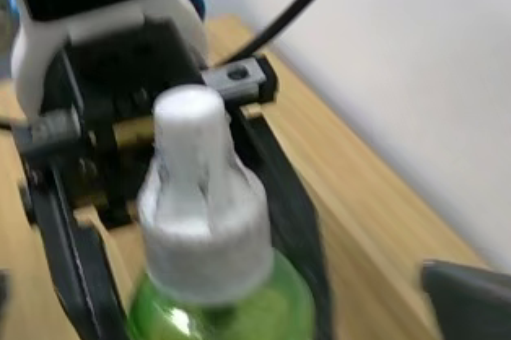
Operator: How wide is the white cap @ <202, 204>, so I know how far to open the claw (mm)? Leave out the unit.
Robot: 26
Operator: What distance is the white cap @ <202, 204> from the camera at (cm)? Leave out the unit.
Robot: 12.1
